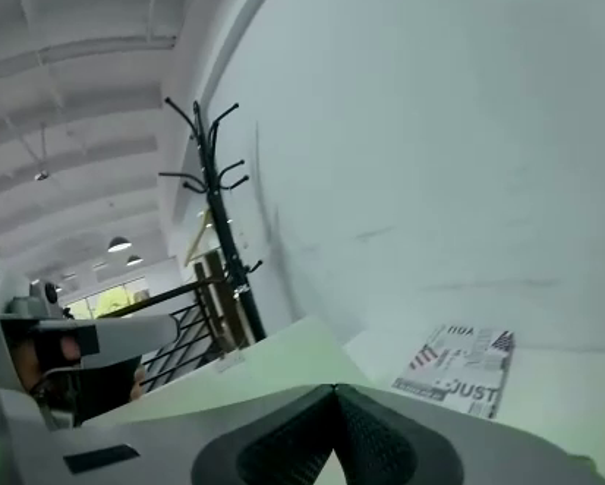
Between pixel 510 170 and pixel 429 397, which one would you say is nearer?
pixel 429 397

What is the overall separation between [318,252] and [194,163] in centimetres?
205.5

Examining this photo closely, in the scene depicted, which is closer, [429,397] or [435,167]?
[429,397]

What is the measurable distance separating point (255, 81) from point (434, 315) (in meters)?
1.11

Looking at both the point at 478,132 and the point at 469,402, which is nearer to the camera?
the point at 469,402

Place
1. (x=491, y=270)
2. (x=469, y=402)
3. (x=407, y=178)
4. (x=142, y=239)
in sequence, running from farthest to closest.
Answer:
(x=142, y=239)
(x=407, y=178)
(x=491, y=270)
(x=469, y=402)

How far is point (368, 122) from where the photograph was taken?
0.52 meters

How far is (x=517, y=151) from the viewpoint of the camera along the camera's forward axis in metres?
0.27

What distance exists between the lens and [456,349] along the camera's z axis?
1.114 ft

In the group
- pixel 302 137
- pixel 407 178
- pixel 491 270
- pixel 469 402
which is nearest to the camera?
pixel 469 402

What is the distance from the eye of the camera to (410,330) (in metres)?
0.51

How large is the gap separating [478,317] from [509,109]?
1.362ft

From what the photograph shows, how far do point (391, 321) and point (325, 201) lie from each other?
1.351ft

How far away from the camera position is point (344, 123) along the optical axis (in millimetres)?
575

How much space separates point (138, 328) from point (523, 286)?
550 mm

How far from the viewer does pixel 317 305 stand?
33.04 inches

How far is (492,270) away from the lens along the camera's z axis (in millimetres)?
339

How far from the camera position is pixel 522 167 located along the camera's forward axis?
274 millimetres

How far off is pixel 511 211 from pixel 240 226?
1221mm

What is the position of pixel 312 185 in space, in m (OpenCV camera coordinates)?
(0.031, -0.188, 0.729)

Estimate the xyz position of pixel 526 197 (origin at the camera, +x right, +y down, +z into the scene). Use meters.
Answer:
(0.381, -0.096, 0.275)

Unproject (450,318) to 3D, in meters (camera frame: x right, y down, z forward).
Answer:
(0.339, 0.168, 0.421)

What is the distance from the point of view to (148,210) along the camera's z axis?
17.849 ft
